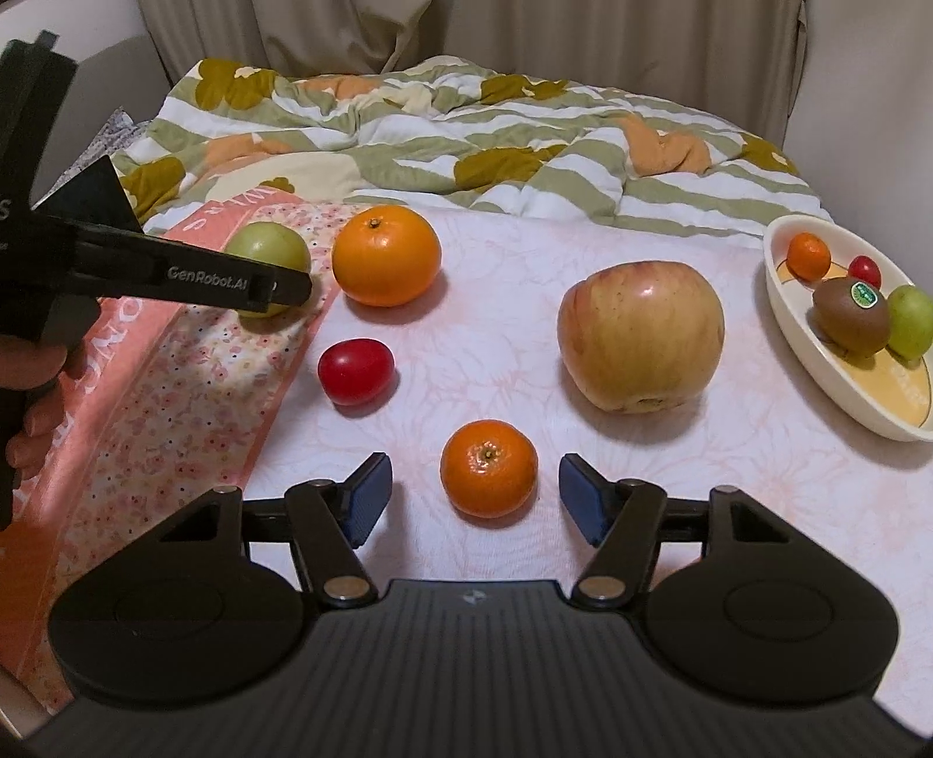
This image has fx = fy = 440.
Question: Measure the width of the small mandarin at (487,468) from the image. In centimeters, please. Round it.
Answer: 4 cm

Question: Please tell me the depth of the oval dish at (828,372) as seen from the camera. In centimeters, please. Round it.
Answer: 17 cm

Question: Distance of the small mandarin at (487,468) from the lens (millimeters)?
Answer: 151 mm

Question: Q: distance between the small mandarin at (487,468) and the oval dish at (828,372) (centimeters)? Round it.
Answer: 19 cm

